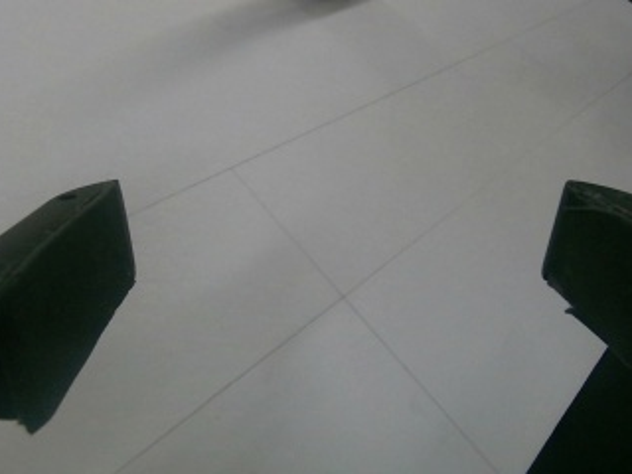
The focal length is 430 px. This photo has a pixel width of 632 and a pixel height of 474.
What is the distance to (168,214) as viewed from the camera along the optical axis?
0.208 m

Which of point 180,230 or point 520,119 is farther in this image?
point 520,119

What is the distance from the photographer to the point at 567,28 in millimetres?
433

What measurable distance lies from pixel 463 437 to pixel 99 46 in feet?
0.953

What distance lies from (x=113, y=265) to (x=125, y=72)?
0.695ft

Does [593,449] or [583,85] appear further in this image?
[583,85]

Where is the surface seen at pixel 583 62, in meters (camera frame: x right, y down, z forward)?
(0.252, -0.165, 0.403)

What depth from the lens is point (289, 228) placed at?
0.725ft

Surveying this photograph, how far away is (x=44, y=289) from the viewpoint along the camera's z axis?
63 millimetres

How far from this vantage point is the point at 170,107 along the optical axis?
9.66 inches

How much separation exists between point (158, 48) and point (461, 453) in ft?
0.919

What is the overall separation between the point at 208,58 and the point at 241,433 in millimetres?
226

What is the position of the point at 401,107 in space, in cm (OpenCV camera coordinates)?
(6.0, -9.0, 29.8)

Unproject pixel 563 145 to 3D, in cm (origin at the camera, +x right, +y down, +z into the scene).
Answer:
(18.6, -6.9, 32.2)

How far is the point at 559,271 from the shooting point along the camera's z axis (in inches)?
3.38

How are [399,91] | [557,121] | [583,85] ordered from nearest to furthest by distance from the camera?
[399,91]
[557,121]
[583,85]

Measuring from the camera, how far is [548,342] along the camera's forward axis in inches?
8.76

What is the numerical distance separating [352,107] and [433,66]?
0.097 meters

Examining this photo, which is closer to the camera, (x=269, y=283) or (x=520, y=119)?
(x=269, y=283)

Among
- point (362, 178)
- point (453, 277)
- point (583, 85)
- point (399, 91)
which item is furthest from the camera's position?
point (583, 85)

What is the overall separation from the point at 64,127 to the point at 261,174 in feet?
0.344

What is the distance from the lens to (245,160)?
23.8cm

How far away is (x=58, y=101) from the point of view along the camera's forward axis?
0.744 feet
